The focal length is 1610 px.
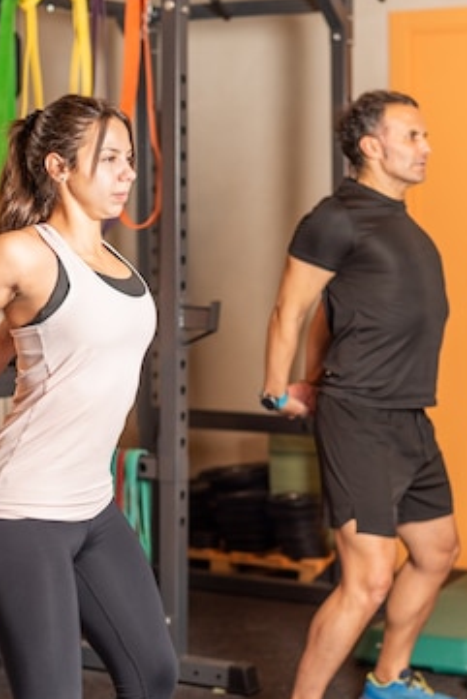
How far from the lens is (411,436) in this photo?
12.6 feet

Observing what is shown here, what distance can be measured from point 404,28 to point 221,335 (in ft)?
4.30

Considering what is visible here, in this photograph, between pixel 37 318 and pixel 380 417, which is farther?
pixel 380 417

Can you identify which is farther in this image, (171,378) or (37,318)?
(171,378)

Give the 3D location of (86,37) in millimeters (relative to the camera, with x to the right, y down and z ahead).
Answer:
(-397, -839, 4387)

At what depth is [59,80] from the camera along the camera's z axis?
5.93 m

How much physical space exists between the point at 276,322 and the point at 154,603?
1269mm

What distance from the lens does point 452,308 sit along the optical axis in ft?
18.9

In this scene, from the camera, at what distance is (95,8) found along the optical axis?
14.7 ft

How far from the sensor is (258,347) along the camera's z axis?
6.06 metres

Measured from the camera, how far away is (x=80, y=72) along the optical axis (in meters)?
4.37

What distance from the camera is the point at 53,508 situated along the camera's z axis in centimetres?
250

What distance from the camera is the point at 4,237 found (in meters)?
2.48

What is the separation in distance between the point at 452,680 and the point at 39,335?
2.31m

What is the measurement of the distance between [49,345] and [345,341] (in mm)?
1401

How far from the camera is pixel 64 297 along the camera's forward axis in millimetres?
2471

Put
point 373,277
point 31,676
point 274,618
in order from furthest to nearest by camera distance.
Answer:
point 274,618, point 373,277, point 31,676

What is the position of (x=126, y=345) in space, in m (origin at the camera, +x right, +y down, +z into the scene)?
(-0.17, -0.01, 2.53)

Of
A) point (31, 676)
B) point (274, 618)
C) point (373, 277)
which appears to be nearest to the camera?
point (31, 676)

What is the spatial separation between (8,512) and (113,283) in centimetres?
40

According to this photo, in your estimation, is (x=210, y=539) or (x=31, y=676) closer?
(x=31, y=676)

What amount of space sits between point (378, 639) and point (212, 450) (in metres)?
1.81

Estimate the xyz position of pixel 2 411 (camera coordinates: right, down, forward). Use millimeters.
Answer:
(-793, 213, 5520)
